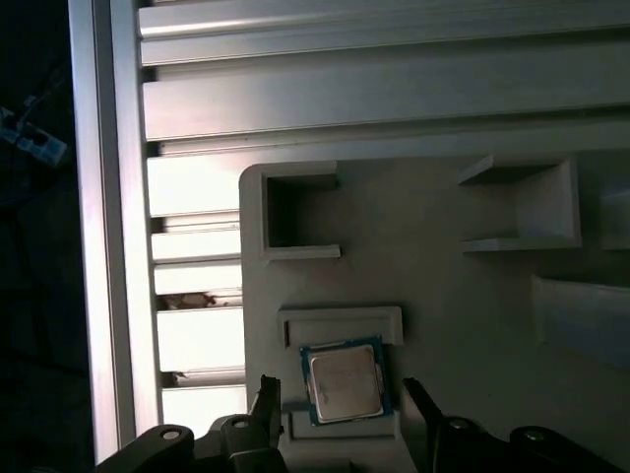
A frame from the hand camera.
Between the pale gray holder near x=443, y=297 and the ribbed metal table near x=346, y=88, the distance is 11.6 centimeters.
The distance from the camera to the pale gray holder near x=443, y=297 is 18.8 centimeters.
The distance of the spot at x=184, y=70 from the spot at x=61, y=198 is about 104.6 centimeters.
Relative to the camera, the ribbed metal table near x=346, y=88 sits at a depth of 19.9 centimeters.
